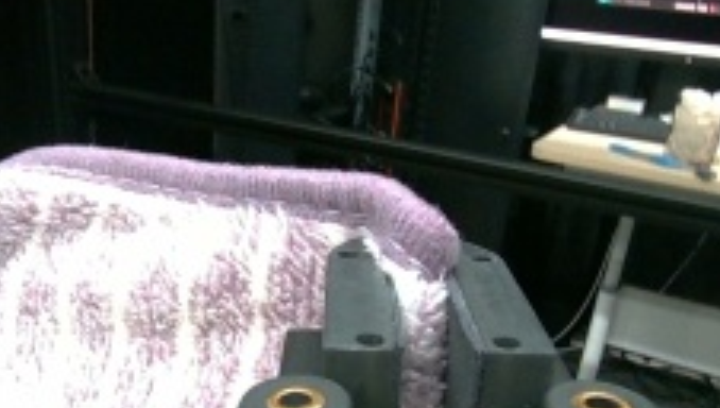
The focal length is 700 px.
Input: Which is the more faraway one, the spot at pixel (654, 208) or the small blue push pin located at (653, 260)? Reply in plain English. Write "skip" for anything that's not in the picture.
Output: skip
Input: Please report how much more distance separates the camera from the spot at pixel (154, 74) than from the spot at pixel (39, 266). Reply in plain English.
Output: The spot at pixel (154, 74) is farther by 47.7 in.
Input: The spot at pixel (571, 259) vs the spot at pixel (183, 94): how much deeper into the scene is the first? Reply in plain English.
Output: By about 20.0 in.
Input: towel visible?
Output: yes
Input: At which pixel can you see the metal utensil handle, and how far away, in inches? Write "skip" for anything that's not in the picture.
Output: skip
